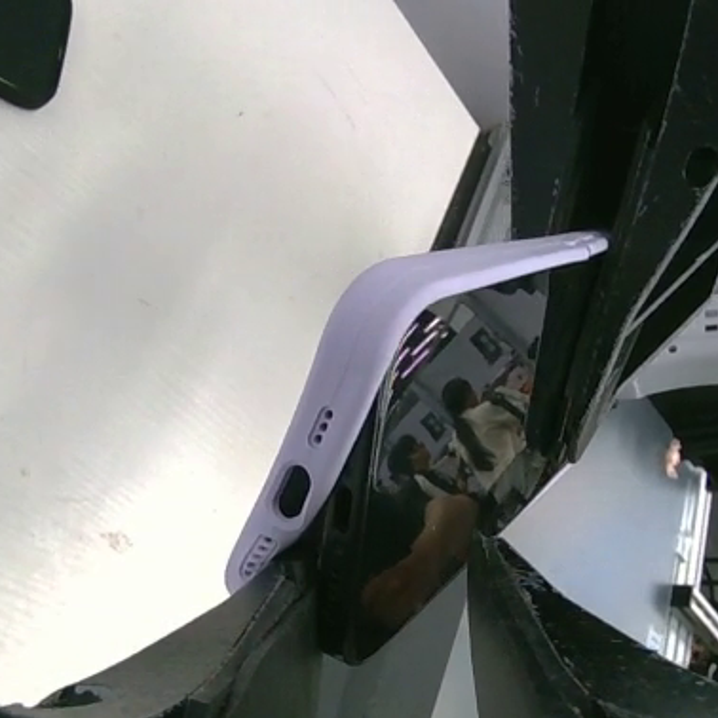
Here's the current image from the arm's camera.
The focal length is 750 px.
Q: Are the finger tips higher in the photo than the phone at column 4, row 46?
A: no
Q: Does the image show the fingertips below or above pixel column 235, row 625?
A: above
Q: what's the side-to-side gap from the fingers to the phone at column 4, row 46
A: 195 mm to the left
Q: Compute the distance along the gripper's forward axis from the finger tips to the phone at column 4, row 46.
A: 298 mm
